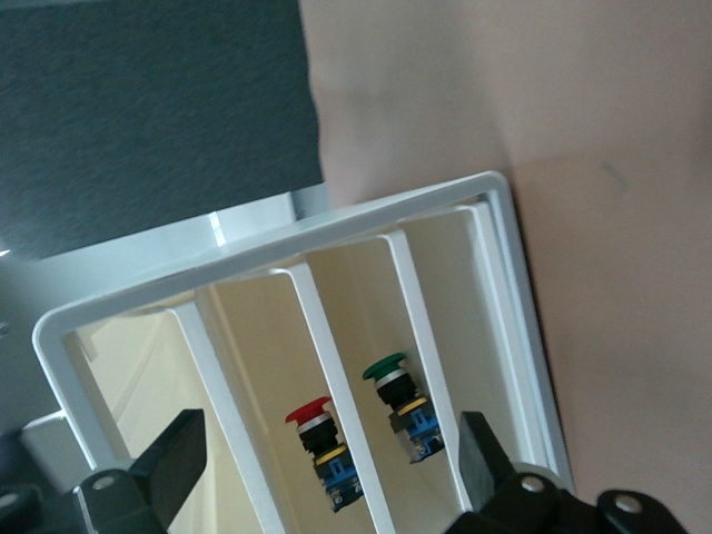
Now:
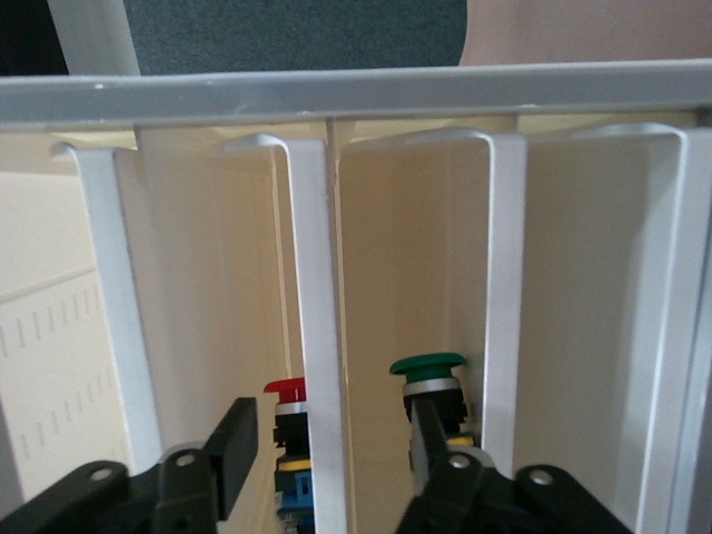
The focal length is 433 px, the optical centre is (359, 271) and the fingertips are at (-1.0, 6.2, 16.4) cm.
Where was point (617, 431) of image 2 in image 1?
[497, 363]
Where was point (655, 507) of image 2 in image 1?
[525, 396]
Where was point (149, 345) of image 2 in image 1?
[237, 406]
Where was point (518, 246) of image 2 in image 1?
[416, 284]
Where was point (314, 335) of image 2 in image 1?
[329, 368]
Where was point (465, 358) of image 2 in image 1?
[405, 354]
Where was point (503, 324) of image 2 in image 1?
[422, 326]
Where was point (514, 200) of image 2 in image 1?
[408, 262]
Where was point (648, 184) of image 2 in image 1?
[467, 232]
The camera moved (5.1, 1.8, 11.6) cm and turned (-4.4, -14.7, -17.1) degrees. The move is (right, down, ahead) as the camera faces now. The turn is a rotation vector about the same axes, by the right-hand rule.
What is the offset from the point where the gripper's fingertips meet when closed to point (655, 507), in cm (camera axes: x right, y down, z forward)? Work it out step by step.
In image 1: (525, 396)
Lens distortion: small
With the camera's turn undone = (525, 396) rotated by (4.4, 14.7, 17.1) degrees = (614, 440)
Parallax in y = 440 - 507 = -67 px
Pixels from centre = 440 - 271 = 169 px
Depth = (focal length · move down - pixels from centre · move ahead) / parallax = (433 · 1.8 - 169 · 11.6) / (-67) = (779.4 - 1960.4) / (-67) = -1181 / (-67) = 17.6 cm
Right of the camera ≈ 12.2 cm
Down from the camera ≈ 9.7 cm
From the fingertips = (right, down, depth) - fingertips = (12.2, 9.7, 17.6) - (-1.0, 6.2, 16.4) = (13.2, 3.5, 1.2) cm
If I closed now, would that point be between the fingertips? no
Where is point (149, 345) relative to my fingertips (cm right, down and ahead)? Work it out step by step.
In image 1: (237, 406)
Lens distortion: small
With the camera's turn undone = (237, 406) rotated by (4.4, 14.7, 17.1) degrees = (324, 342)
Parallax in x = 324 - 149 = 175 px
Pixels from centre = 324 - 359 = -35 px
Depth = (focal length · move right - pixels from centre · move ahead) / parallax = (433 · 5.1 - (-35) · 11.6) / 175 = (2208.3 - (-406)) / 175 = 2614.3 / 175 = 14.9 cm
Right of the camera = (x - centre x) · depth / focal length = (149 - 359) · 14.9 / 433 = -7.2 cm
Down from the camera = (y - centre y) · depth / focal length = (345 - 271) · 14.9 / 433 = 2.5 cm
From the fingertips = (right, down, depth) - fingertips = (-7.2, 2.5, 14.9) - (-1.0, 6.2, 16.4) = (-6.2, -3.7, -1.5) cm
If I closed now, would that point be between the fingertips? no
